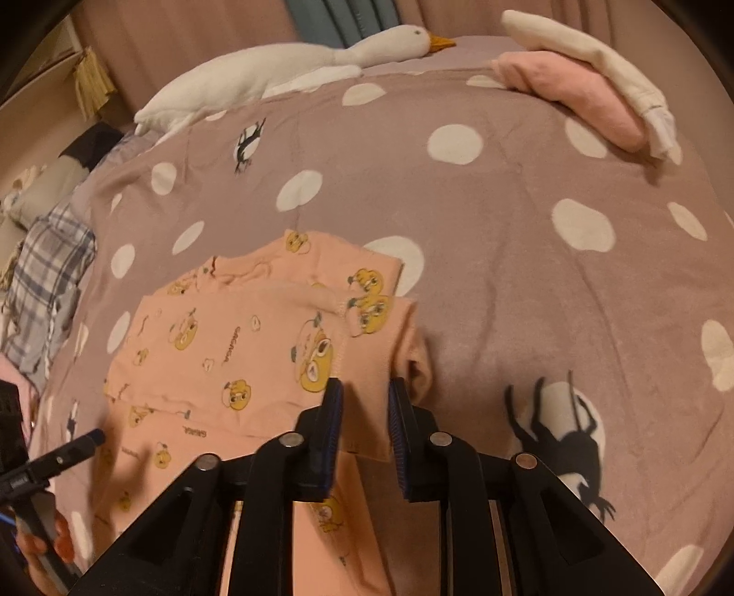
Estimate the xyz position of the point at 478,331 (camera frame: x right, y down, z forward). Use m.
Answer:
(0.066, 0.009, 0.158)

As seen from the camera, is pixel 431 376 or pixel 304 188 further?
pixel 304 188

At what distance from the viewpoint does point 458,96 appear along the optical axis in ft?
0.948

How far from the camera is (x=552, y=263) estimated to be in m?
0.169

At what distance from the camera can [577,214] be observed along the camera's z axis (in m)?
0.192

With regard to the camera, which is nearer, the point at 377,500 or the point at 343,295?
the point at 377,500

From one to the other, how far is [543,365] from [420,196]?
19.3 cm

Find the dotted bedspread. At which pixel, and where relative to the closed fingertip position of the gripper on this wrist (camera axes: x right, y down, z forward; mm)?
(528,257), offset (113, -78, 45)

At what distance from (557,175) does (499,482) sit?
0.302m

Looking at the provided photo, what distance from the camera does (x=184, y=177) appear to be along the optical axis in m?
0.390

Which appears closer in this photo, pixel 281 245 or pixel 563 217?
pixel 563 217

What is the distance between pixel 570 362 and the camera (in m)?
0.132

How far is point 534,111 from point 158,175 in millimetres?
624

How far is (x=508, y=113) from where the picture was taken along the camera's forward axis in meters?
0.259

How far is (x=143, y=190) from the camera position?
38.7 centimetres

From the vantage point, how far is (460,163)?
26.5 cm

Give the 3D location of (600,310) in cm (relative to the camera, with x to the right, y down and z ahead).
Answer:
(15.7, -0.4, 14.3)

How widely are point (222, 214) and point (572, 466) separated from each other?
462 mm
